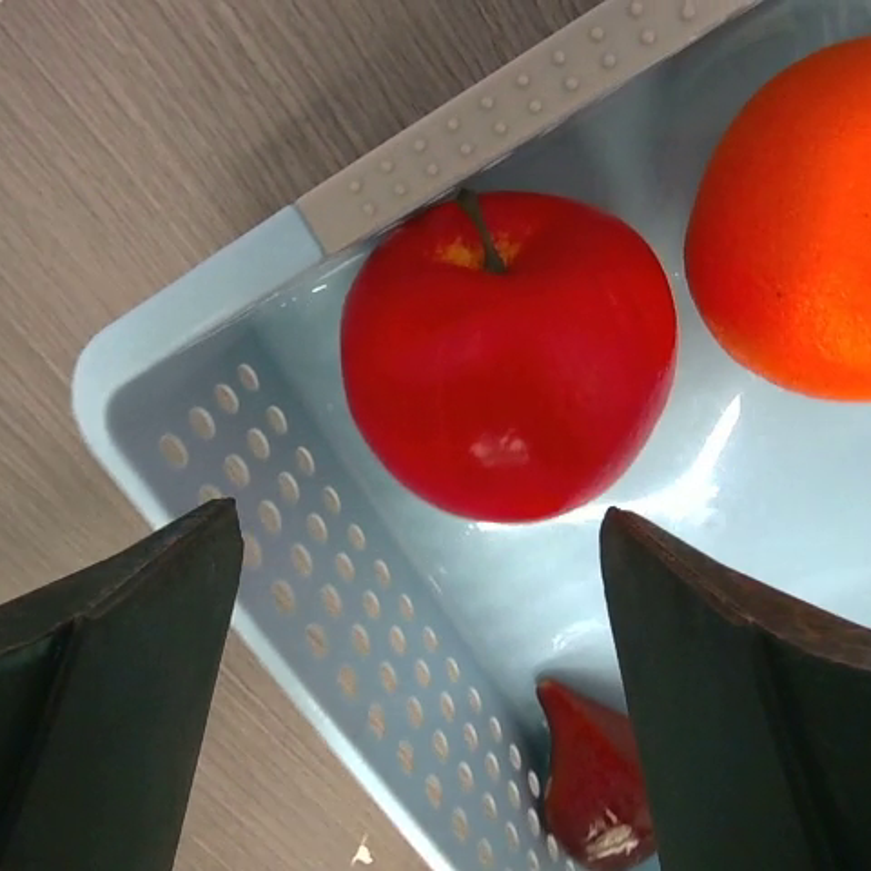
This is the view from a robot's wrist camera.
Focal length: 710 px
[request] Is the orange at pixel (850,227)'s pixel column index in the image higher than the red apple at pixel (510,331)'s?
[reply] yes
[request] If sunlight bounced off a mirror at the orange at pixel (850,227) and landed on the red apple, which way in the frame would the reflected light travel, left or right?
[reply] left
